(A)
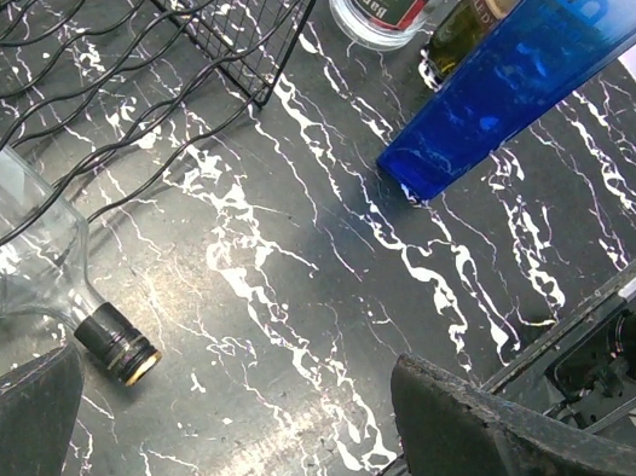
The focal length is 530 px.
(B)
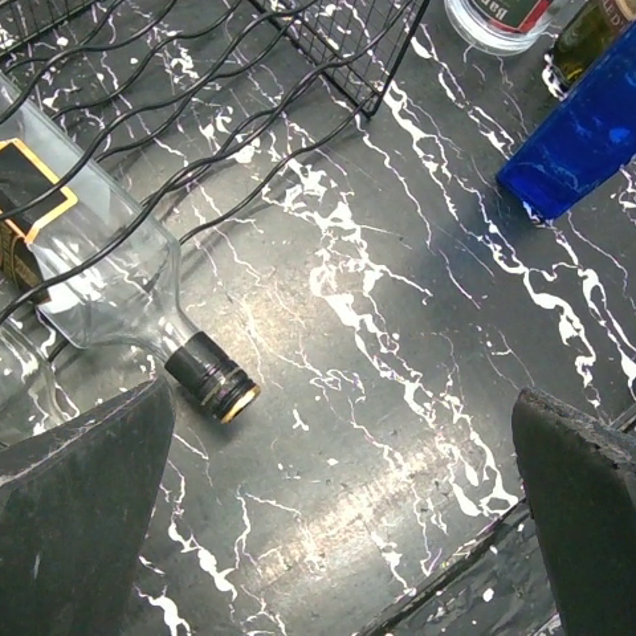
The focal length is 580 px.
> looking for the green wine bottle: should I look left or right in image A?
Right.
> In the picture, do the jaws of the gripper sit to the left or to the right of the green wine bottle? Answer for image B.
Left.
